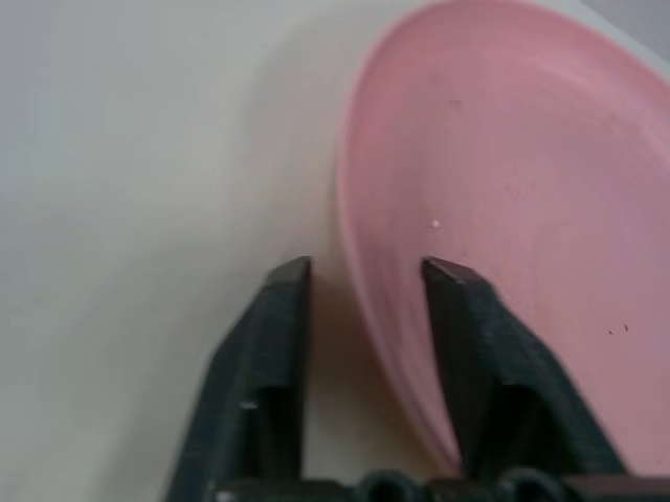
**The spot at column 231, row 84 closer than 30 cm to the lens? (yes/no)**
Yes

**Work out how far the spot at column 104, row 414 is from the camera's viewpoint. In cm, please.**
8.2

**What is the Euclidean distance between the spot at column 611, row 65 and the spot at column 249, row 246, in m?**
0.186

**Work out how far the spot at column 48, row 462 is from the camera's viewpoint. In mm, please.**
77

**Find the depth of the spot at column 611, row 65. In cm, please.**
18.3

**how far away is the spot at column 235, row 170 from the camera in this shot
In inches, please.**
4.5

